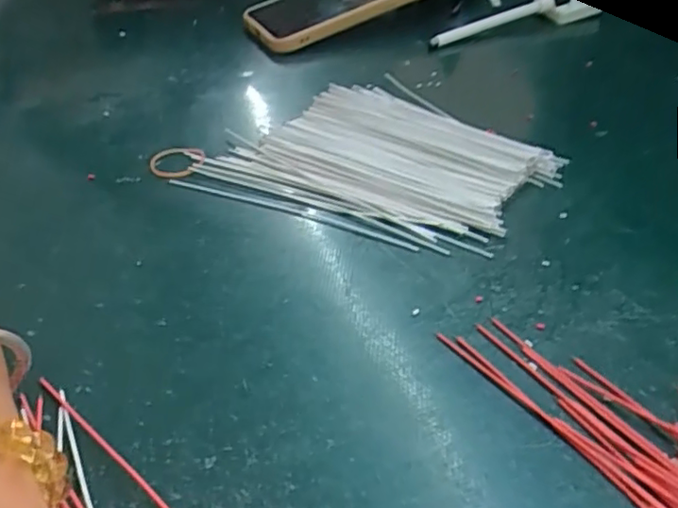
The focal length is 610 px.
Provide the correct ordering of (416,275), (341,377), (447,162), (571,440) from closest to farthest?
(571,440) → (341,377) → (416,275) → (447,162)

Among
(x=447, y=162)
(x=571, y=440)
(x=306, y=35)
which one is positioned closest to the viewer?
(x=571, y=440)

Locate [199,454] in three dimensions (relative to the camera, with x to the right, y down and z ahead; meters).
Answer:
(-0.045, 0.065, 0.197)

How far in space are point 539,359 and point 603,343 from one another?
2.5cm

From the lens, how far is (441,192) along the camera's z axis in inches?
11.29

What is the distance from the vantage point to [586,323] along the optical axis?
22.5 centimetres

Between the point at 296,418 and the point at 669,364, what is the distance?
0.129m

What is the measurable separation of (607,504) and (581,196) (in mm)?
151

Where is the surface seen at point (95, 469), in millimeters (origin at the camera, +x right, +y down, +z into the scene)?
(-78, 69, 193)

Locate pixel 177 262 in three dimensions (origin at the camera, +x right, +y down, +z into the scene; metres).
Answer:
(-0.072, 0.004, 0.272)

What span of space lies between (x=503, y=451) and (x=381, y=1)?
31.1 cm

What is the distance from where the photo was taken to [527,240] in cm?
26.2

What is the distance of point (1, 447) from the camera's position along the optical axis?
0.486 feet

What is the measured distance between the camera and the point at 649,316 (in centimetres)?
22.5

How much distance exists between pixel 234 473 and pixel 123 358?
2.75 inches

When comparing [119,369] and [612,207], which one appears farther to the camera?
[612,207]

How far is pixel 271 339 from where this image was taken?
0.231m

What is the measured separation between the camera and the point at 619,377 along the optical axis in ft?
0.678

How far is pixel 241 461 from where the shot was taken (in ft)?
0.636

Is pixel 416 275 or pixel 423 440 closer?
pixel 423 440

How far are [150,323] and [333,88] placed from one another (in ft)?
0.621

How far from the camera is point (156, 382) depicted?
0.220 meters

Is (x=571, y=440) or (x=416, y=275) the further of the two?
(x=416, y=275)
